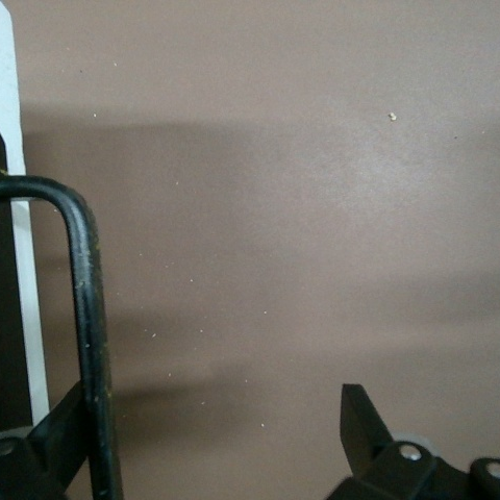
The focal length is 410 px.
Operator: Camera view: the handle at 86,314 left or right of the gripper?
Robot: Left.
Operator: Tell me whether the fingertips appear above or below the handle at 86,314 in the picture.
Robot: Below.
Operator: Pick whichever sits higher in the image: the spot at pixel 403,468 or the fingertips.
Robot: The fingertips.
